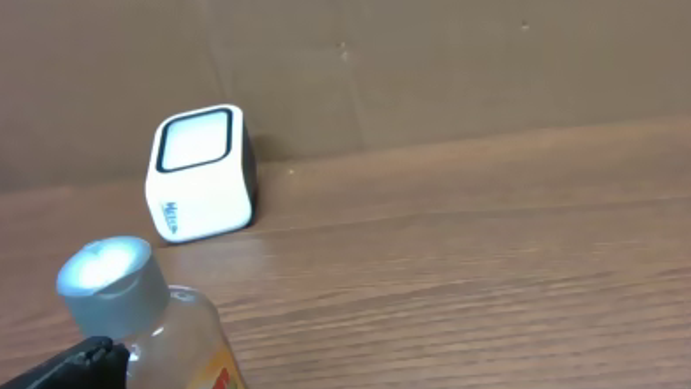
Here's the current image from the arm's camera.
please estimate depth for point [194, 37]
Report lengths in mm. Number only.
645
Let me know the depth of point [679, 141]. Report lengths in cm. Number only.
50
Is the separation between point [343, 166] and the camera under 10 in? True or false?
False.
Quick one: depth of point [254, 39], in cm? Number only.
63
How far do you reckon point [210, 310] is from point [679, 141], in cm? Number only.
46
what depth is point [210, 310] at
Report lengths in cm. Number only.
24
